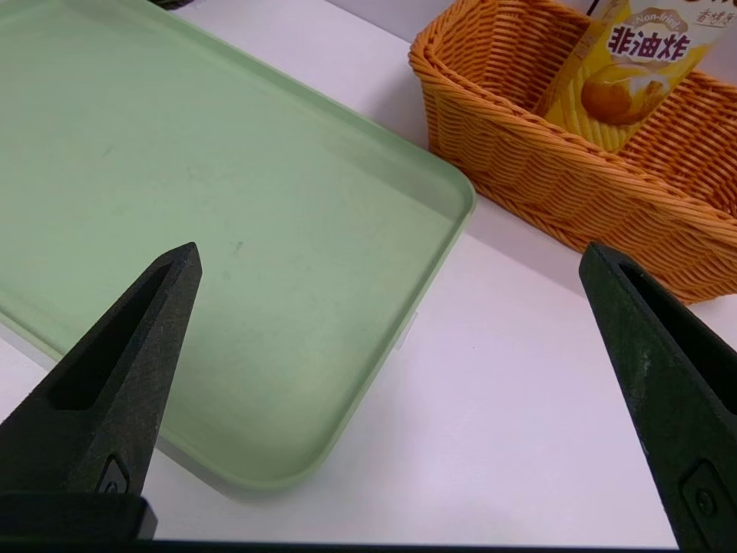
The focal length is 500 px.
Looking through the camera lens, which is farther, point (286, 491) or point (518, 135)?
point (518, 135)

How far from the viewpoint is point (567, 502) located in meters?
0.254

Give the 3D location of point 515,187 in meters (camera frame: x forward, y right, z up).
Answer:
(0.359, 0.104, 0.063)

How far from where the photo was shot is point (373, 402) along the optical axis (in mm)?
260

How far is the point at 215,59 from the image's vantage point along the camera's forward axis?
0.399 meters

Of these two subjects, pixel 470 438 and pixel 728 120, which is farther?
pixel 728 120

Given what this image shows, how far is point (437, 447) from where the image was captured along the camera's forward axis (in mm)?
254

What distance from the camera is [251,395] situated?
0.244 m

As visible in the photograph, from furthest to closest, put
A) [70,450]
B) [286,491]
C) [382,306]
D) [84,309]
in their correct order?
[382,306], [84,309], [286,491], [70,450]

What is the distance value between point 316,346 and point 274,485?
7.6 cm

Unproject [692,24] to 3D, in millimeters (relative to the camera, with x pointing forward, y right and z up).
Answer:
(281, 178, 139)

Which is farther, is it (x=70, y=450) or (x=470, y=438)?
(x=470, y=438)

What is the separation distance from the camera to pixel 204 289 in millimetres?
272

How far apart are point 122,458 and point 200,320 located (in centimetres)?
19.5

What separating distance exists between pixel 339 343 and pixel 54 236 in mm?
170

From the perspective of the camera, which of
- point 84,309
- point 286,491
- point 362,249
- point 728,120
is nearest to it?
point 286,491

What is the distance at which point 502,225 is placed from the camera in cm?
36.8

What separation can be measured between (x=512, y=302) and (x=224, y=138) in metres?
0.227

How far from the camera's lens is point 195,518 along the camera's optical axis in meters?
0.207

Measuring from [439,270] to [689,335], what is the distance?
0.238m

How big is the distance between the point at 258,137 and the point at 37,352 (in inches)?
7.93

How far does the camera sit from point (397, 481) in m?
0.238

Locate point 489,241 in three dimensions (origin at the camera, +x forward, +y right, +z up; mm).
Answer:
(355, 84, 25)
